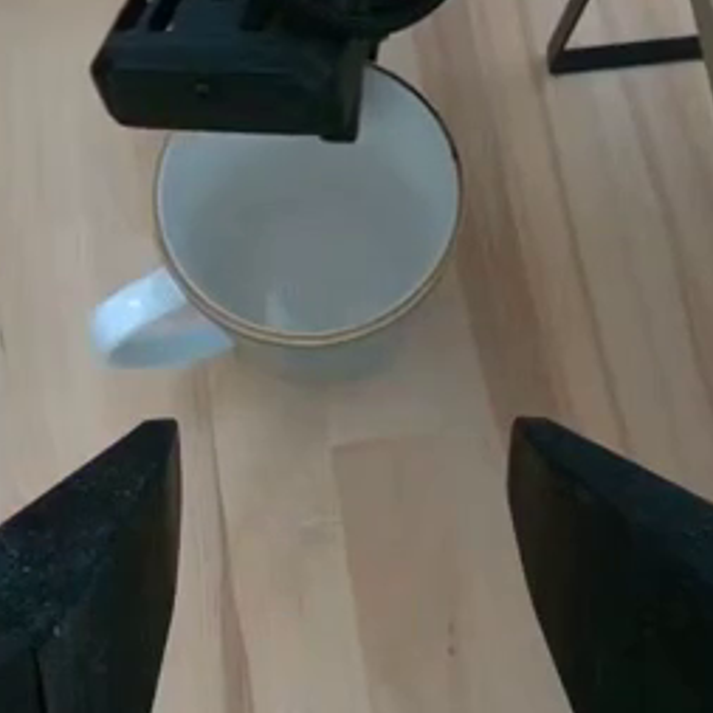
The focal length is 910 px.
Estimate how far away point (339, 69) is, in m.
0.180
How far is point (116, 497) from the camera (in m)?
0.082
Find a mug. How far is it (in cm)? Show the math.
Pixel: (305, 232)
Endpoints: (155, 212), (456, 225)
Size in the image = sqrt((456 - 155)^2 + (225 - 212)^2) = 301 px
Real size ≈ 8.8 cm
Depth = focal length * real size / size in the image = 910 * 8.8 / 301 = 26.6 cm
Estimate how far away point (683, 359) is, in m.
0.371
